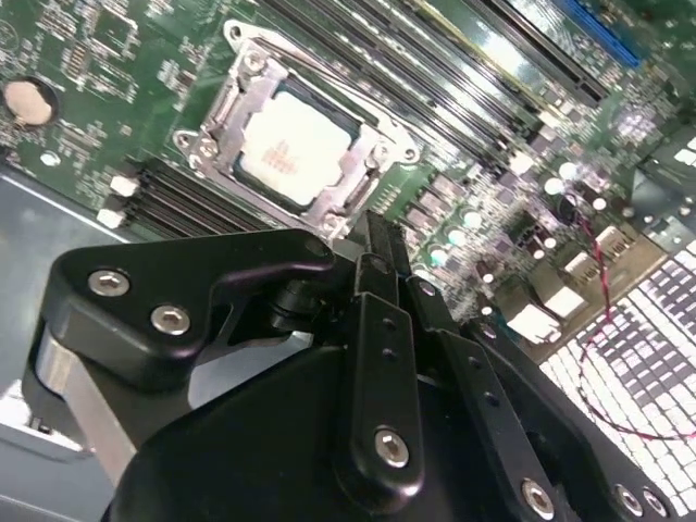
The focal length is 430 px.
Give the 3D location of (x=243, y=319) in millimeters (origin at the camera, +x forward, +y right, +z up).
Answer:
(105, -25, -15)

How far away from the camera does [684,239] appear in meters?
0.19

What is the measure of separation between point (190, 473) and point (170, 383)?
2.0cm

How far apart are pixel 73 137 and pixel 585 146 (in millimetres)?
252

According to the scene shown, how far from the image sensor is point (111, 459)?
0.213ft

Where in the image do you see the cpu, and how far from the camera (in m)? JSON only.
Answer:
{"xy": [294, 148], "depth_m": 0.203}

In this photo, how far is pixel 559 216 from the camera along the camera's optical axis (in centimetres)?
21.9

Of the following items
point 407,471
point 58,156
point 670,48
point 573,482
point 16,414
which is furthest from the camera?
point 58,156

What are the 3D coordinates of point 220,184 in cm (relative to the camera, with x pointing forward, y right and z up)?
(22.0, -6.5, 3.8)

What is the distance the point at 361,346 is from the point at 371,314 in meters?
0.01

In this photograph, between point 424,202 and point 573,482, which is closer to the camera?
point 573,482

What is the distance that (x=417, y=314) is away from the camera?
11.2 centimetres

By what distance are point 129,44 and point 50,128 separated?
0.06 m

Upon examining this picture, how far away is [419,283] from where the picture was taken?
128 millimetres

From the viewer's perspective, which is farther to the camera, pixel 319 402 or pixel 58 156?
pixel 58 156

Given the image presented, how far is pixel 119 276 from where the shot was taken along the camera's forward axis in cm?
7.3

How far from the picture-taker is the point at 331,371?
0.08m

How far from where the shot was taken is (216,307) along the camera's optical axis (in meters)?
0.09
